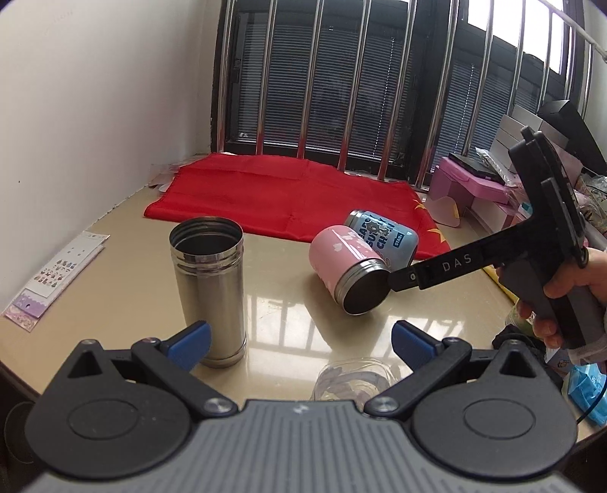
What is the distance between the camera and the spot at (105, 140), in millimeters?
Estimated at 469 millimeters.
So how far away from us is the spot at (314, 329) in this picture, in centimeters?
It's about 34.5 centimeters away.
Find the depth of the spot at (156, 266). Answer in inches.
Around 16.0 inches.
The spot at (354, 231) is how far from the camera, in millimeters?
Looks like 402 millimeters.
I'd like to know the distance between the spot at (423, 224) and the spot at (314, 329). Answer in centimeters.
Around 40.2 centimeters.
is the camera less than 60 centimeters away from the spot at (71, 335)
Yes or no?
Yes.
